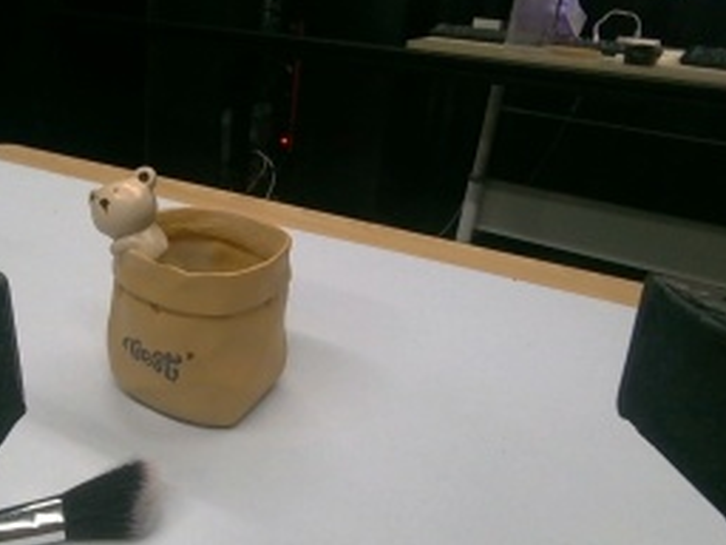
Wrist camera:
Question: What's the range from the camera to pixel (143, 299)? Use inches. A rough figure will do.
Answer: About 10 inches from the camera.

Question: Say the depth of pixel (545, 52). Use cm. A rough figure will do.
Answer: That's 121 centimeters.

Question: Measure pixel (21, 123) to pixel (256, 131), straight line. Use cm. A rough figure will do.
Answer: Straight line: 74 centimeters.

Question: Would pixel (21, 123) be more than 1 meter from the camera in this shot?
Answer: yes

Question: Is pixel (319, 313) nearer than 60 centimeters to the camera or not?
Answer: yes

